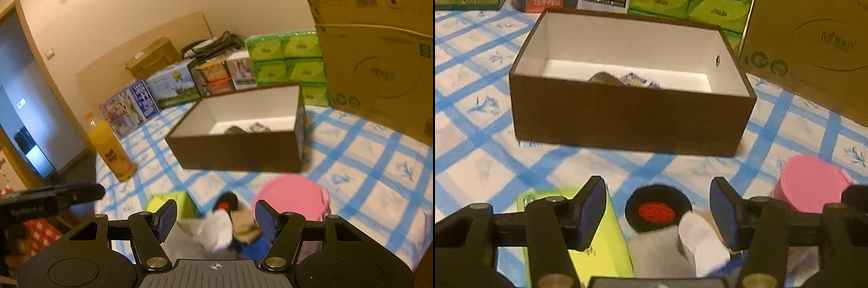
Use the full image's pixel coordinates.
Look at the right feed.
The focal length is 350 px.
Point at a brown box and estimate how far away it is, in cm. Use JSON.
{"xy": [630, 121], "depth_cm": 48.0}
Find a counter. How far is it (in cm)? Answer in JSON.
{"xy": [448, 125], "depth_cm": 48.3}
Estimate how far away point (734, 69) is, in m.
0.571
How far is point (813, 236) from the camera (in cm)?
8.7
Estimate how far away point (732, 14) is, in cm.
73.5
